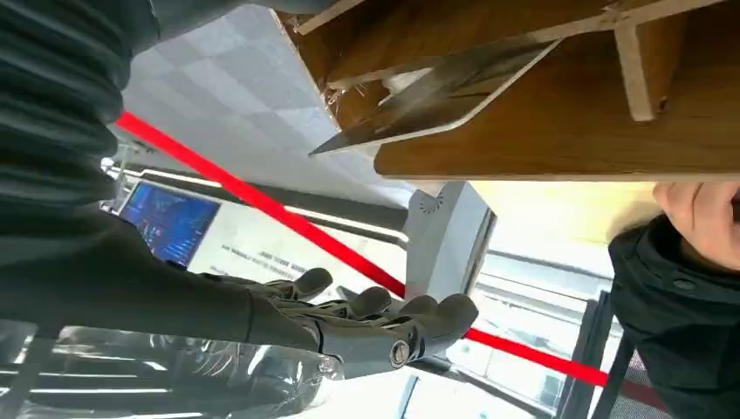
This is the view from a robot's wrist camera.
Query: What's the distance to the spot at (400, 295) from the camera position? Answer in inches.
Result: 48.7 inches
